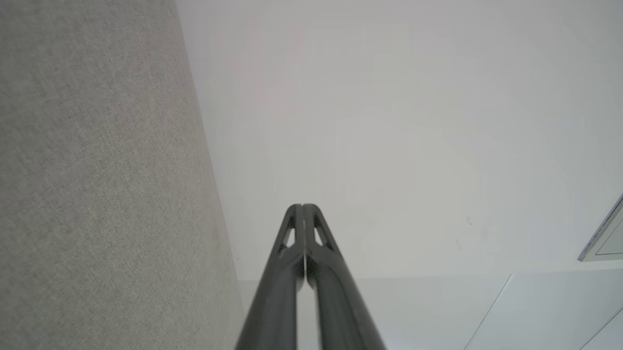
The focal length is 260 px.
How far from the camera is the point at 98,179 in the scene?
17.9 centimetres

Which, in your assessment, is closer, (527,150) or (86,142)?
(86,142)

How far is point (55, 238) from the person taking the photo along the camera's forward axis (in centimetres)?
14.7

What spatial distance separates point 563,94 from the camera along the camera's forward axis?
1.471ft

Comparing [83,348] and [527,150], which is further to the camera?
[527,150]

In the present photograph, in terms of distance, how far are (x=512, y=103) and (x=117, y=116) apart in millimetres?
578

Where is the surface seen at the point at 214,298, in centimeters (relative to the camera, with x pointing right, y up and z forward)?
(-14.6, -18.6, 39.5)

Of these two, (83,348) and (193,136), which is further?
(193,136)

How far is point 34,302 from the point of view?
0.135 meters

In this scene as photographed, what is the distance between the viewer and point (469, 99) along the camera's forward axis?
0.475 m

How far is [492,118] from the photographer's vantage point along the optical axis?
488 mm

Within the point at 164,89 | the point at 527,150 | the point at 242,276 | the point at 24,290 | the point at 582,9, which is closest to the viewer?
the point at 24,290

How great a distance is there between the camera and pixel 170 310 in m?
0.270

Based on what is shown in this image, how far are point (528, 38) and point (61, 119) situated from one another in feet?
1.907

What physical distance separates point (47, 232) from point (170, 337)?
0.605 ft

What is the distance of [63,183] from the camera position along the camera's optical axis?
0.500 ft

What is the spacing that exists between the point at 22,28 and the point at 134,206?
0.450ft

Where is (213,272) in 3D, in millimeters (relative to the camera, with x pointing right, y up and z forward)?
(-147, -146, 396)

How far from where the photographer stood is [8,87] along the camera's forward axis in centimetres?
12.1

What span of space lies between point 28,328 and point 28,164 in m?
0.089

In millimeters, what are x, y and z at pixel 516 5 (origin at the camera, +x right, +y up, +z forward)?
(303, 251, 381)

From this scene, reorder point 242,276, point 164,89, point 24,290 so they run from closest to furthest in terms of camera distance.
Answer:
1. point 24,290
2. point 164,89
3. point 242,276

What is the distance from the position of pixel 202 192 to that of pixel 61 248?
21.9 centimetres
